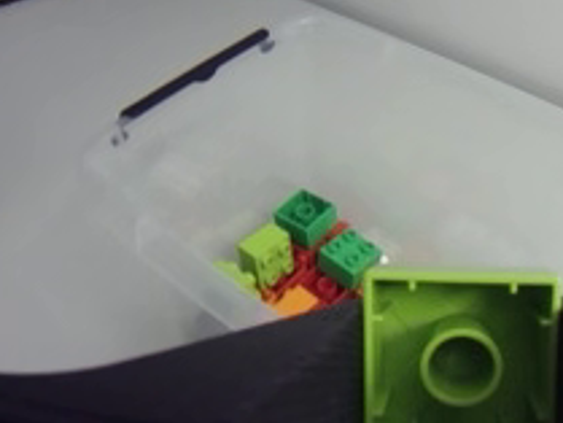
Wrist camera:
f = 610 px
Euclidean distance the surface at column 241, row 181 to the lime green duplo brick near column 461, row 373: 12.2 inches.
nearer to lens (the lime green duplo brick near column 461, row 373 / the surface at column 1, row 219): The lime green duplo brick near column 461, row 373.
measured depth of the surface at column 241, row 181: 15.6 inches.
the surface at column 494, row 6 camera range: 22.9 inches.
